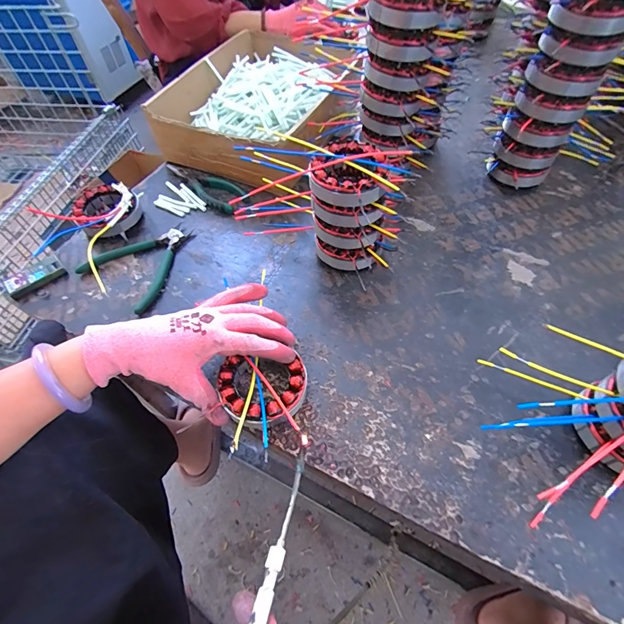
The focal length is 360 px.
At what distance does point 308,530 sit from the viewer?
77.3 centimetres

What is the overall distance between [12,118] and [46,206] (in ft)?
2.18

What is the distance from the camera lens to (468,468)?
329 millimetres

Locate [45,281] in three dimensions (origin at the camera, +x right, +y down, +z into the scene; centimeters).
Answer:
(-34.2, -3.9, 46.4)

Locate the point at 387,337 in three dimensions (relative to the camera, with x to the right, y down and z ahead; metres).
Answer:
(0.086, 0.029, 0.412)

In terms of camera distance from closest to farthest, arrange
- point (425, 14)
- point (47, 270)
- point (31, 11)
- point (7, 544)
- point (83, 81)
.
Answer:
1. point (7, 544)
2. point (425, 14)
3. point (47, 270)
4. point (31, 11)
5. point (83, 81)

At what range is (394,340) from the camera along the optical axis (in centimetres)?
40.9

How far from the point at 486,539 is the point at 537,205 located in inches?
18.09

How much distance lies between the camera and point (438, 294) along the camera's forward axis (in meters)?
0.45

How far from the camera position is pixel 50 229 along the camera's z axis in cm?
95.3

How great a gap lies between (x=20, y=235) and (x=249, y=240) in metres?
0.76

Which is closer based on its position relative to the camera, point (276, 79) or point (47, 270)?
point (47, 270)

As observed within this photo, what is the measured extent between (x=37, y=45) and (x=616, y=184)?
4.783 ft

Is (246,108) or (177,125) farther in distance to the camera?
(246,108)

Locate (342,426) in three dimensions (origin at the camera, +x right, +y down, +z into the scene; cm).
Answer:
(3.0, 11.2, 35.4)

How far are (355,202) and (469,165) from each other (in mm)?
342

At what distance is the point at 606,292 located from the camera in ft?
1.43

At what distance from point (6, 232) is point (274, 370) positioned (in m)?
0.87

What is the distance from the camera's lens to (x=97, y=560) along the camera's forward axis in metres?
0.33

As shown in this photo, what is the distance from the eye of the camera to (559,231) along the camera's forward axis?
50.2 centimetres

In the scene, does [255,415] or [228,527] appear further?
[228,527]

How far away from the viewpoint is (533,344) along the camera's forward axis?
40.3 centimetres

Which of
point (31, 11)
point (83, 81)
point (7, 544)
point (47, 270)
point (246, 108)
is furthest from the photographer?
point (83, 81)
